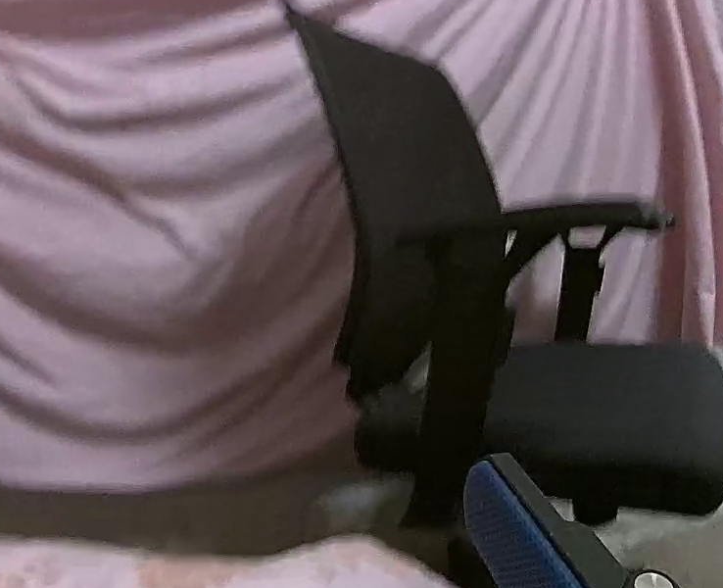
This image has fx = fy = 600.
Along the viewing direction, how far away is point (x=686, y=560), in inches? Number only.
=> 41.6
Tell which is farther away: point (x=317, y=416) or point (x=419, y=522).
=> point (x=317, y=416)
What depth would a depth sensor at the camera report for point (x=525, y=277), in inches? Number only.
=> 41.0
